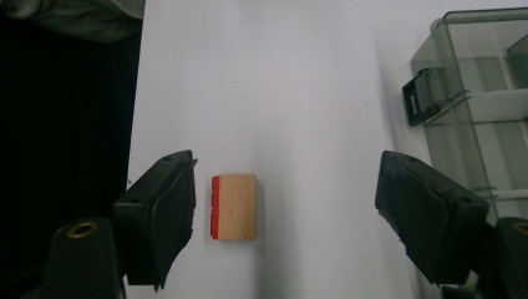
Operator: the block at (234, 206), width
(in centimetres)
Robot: around 2.4 centimetres
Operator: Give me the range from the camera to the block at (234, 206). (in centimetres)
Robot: around 14.8 centimetres
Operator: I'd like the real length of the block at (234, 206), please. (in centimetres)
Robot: around 3.5 centimetres
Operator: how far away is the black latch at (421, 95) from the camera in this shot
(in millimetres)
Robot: around 153 millimetres
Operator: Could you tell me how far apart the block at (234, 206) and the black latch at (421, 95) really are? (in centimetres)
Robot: around 12.2 centimetres
